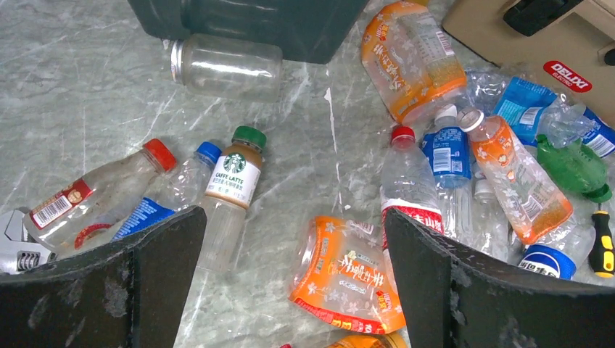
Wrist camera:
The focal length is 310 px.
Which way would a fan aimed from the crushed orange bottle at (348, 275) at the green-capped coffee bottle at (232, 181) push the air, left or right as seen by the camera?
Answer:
left
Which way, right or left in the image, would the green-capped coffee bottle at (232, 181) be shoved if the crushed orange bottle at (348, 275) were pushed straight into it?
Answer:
left
